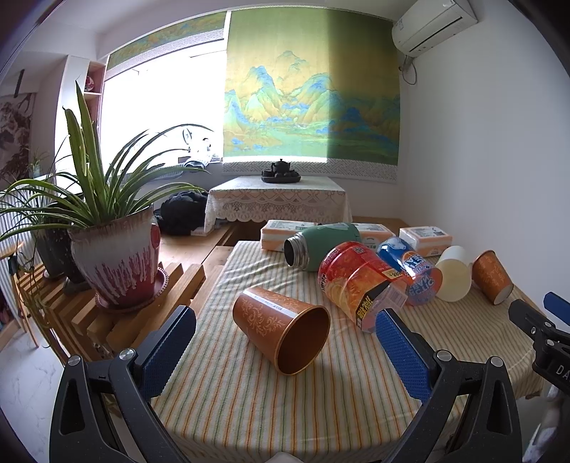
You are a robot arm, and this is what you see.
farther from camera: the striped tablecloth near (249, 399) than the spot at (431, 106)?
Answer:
no
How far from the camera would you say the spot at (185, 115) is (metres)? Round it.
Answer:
1.6 metres
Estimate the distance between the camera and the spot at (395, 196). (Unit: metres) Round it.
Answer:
1.7 metres
